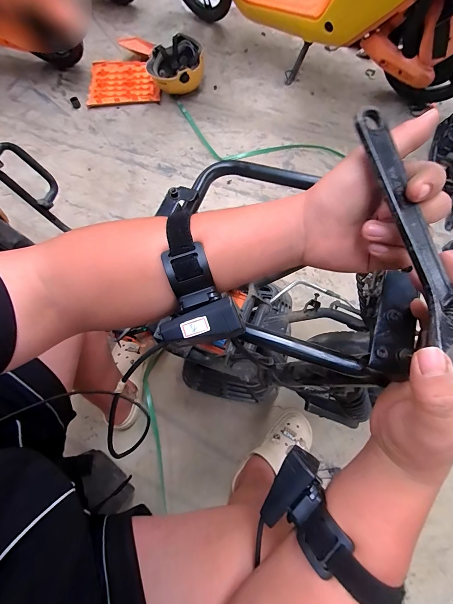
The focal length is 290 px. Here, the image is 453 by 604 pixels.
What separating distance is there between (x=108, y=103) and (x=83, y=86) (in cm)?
16.3

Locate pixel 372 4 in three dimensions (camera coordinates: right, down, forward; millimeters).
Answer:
(524, -1071, 1004)

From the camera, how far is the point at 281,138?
49.03 inches

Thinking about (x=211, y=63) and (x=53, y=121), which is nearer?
(x=53, y=121)

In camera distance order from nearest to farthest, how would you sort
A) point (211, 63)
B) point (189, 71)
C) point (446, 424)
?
1. point (446, 424)
2. point (189, 71)
3. point (211, 63)

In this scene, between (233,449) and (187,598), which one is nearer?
(187,598)

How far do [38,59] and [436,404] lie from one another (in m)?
1.958

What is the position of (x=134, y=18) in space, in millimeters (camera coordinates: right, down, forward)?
(-477, -1479, 1503)

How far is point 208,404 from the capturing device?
858mm

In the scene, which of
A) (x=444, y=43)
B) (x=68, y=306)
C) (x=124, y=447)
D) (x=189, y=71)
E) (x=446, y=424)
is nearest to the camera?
(x=446, y=424)

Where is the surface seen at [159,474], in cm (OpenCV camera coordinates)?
(-17.9, 46.5, 79.4)

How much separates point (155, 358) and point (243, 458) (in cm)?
37.8

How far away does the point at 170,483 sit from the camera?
2.586ft

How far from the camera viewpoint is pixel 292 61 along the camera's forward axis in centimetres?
136.4

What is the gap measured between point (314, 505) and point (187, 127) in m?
1.396

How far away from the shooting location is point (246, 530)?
330 millimetres

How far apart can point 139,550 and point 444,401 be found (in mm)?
371

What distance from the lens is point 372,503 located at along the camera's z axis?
0.219 meters

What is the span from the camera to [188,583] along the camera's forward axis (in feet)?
0.976

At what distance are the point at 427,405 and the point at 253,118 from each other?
1.424 metres

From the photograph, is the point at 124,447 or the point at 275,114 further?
the point at 275,114

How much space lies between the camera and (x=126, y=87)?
1.297 m

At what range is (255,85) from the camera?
1336 mm
